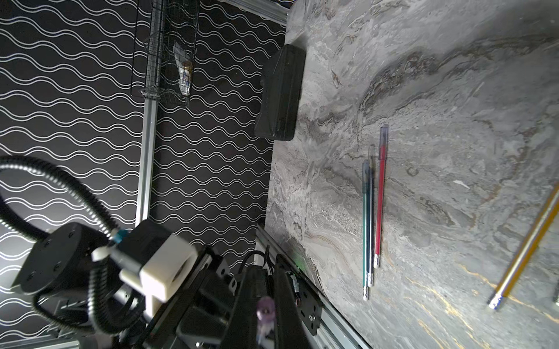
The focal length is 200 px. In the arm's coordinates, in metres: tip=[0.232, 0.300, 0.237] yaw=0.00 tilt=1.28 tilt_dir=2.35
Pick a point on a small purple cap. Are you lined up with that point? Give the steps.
Small purple cap: pixel (265, 303)
Where the gripper would land if lowered straight down: (496, 260)
Error right in the image: about 0.017 m (measured parallel to the ground, though from here the point appears left of the landing spot)
Error up in the image: about -0.003 m
Image right, in the arm's axes = (cos(yaw), sin(yaw)) = (cos(0.00), sin(0.00)) = (1.000, 0.000)
Image up, in the arm's axes = (-sin(yaw), cos(yaw)) = (0.000, 1.000)
Move = error right * image right + error up * image up = 0.017 * (1.000, 0.000) + (-0.003) * (0.000, 1.000) = (0.017, -0.003) m
Target = tip + move = (0.232, 0.300) + (0.017, -0.003) = (0.249, 0.297) m
Distance to move = sqrt(0.017^2 + (-0.003)^2) = 0.017 m
Lined up (within 0.02 m)? 0.017 < 0.02, so yes
